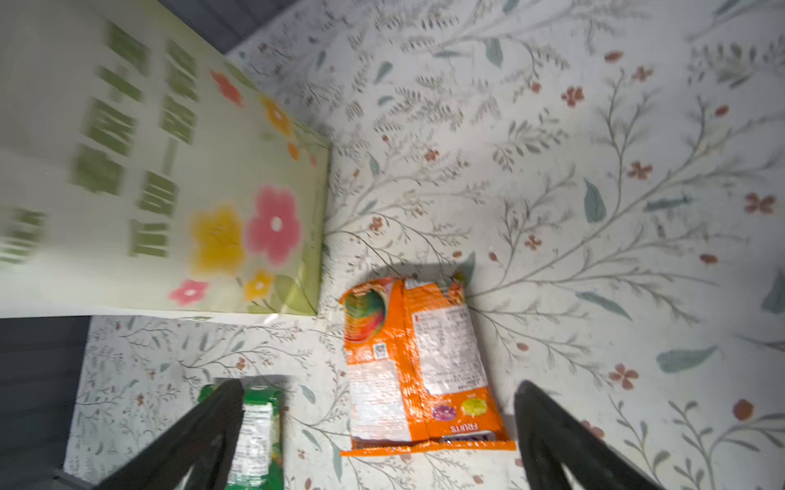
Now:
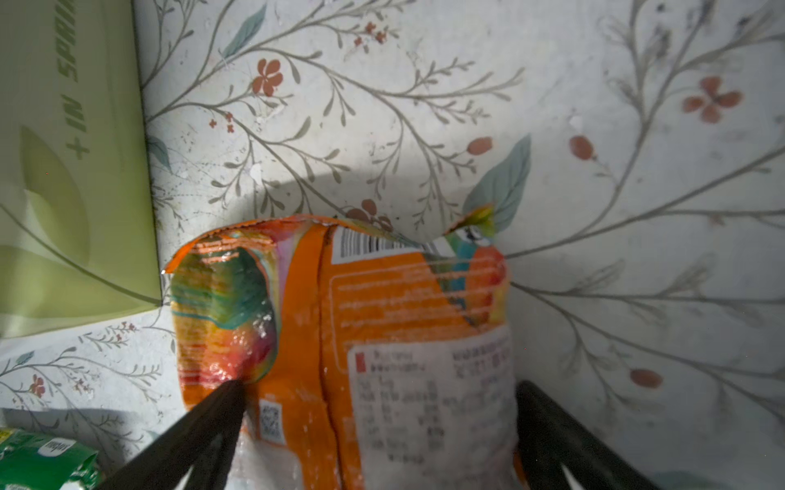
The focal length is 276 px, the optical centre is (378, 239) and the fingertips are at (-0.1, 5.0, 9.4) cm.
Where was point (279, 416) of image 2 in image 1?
[385, 347]
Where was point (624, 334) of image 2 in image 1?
[513, 328]
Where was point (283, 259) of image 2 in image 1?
[388, 290]
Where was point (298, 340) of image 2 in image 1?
[395, 315]
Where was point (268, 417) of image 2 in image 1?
[379, 349]
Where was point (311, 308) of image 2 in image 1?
[400, 304]
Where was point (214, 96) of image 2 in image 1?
[352, 229]
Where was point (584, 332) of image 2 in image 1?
[498, 328]
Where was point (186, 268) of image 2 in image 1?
[348, 298]
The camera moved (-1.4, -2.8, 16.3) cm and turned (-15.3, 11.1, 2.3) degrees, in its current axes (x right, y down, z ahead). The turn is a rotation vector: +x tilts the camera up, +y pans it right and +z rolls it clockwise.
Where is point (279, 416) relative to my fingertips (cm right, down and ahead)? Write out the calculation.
Same point in image 1: (385, 347)
Lens distortion: small
With the camera's turn undone = (385, 347) rotated by (15.3, -11.1, -2.3) degrees = (335, 270)
Disparity in y = 270 - 416 = -146 px
Pixels from centre = 270 - 239 = 31 px
Depth = (focal length * move down - pixels from centre * move ahead) / disparity = (276 * (-2.8) - 31 * 16.3) / (-146) = (-772.8 - 505.3) / (-146) = -1278.1 / (-146) = 8.8 cm
Right of the camera ≈ -3.1 cm
Down from the camera ≈ 5.3 cm
Offset = (right, down, depth) - fingertips = (-3.1, 5.3, 8.8) - (-0.1, 5.0, 9.4) = (-3.0, 0.3, -0.6) cm
Would the fingertips close on that exact spot? maybe
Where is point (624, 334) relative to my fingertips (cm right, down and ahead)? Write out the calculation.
Same point in image 1: (513, 328)
Lens distortion: small
With the camera's turn undone = (513, 328) rotated by (15.3, -11.1, -2.3) degrees = (449, 244)
Disparity in x = 449 - 624 = -175 px
Pixels from centre = 449 - 378 = 71 px
Depth = (focal length * move right - pixels from centre * move ahead) / disparity = (276 * (-1.4) - 71 * 16.3) / (-175) = (-386.4 - 1157.3) / (-175) = -1543.7 / (-175) = 8.8 cm
Right of the camera = (x - centre x) * depth / focal length = (624 - 378) * 8.8 / 276 = 7.8 cm
Down from the camera = (y - centre y) * depth / focal length = (334 - 239) * 8.8 / 276 = 3.0 cm
Offset = (right, down, depth) - fingertips = (7.8, 3.0, 8.8) - (-0.1, 5.0, 9.4) = (7.9, -2.0, -0.6) cm
Would the fingertips close on that exact spot? no
